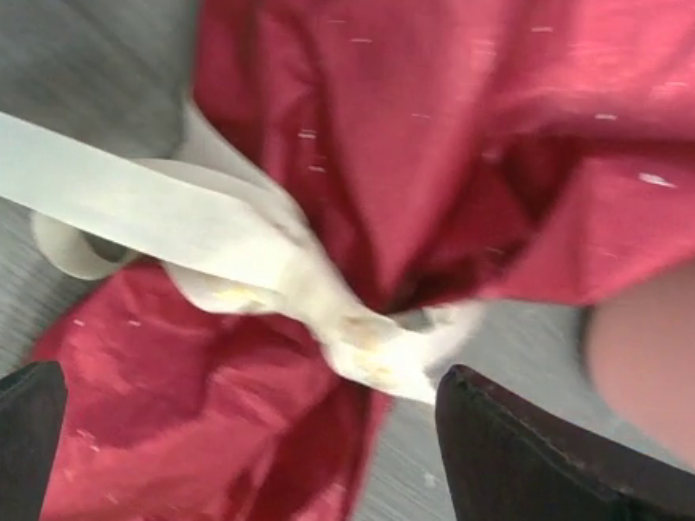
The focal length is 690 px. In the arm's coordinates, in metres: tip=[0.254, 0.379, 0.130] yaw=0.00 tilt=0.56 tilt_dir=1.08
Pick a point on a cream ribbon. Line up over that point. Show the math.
Cream ribbon: at (193, 206)
Going straight down, the gripper lands at: (186, 278)
Offset right in the image ≈ 0.002 m
Offset up in the image ≈ 0.025 m
Image right, in the arm's axes = (cos(yaw), sin(yaw)) = (cos(0.00), sin(0.00)) = (1.000, 0.000)
Image up, in the arm's axes = (-sin(yaw), cos(yaw)) = (0.000, 1.000)
Move = offset right × image right + offset up × image up = 0.002 × (1.000, 0.000) + 0.025 × (0.000, 1.000) = (0.002, 0.025) m
Goal = tip + move = (0.254, 0.379) + (0.002, 0.025) = (0.256, 0.404) m
Length of the move = √(0.002² + 0.025²) = 0.025 m
Lined up already (within 0.02 m)? 0.025 ≥ 0.02, so no
